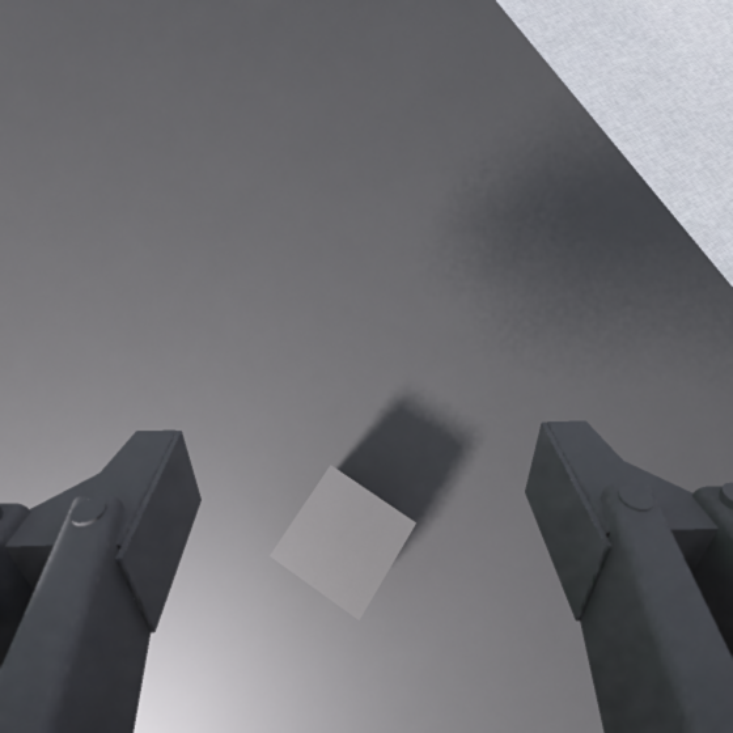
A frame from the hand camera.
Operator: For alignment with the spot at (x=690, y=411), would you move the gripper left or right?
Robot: Right, no doubt.
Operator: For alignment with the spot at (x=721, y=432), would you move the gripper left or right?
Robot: Right, no doubt.
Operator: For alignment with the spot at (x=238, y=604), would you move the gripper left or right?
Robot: Left, no doubt.
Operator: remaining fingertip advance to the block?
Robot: That'd be 3.9cm.
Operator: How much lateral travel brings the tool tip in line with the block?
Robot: Something like 0.6cm left.
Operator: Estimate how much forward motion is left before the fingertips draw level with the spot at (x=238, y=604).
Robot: About 4.3cm along the axis.
